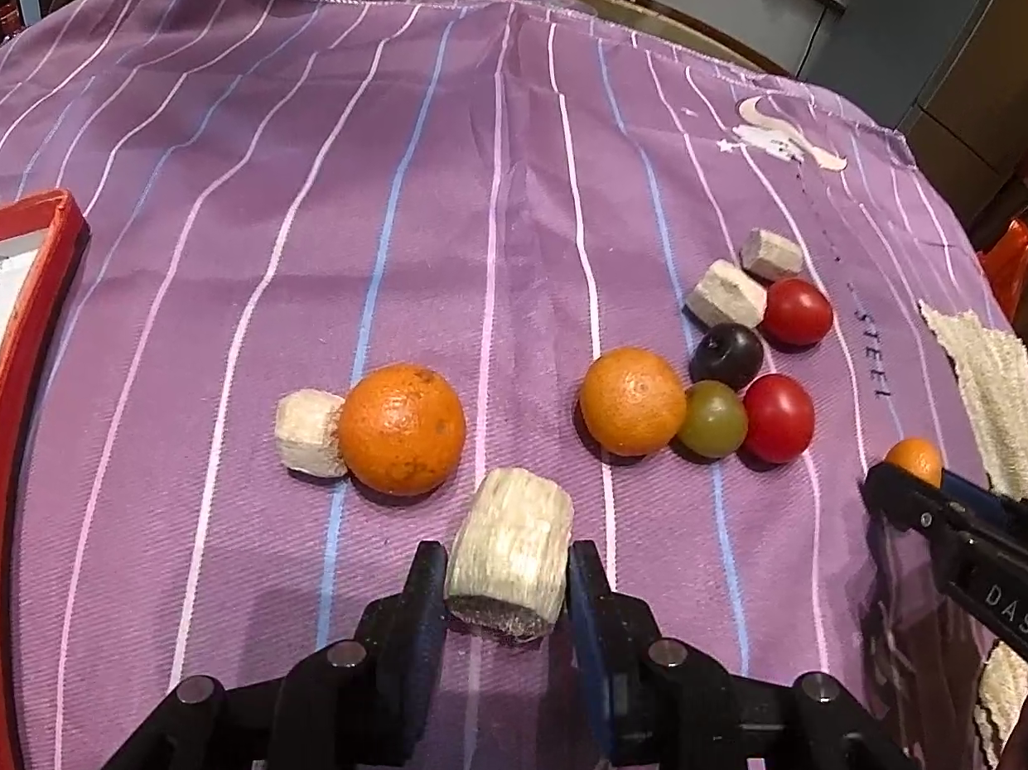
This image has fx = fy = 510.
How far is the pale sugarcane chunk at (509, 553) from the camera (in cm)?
11.9
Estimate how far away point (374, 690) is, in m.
0.072
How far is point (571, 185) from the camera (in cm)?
22.7
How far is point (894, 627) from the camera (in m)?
0.156
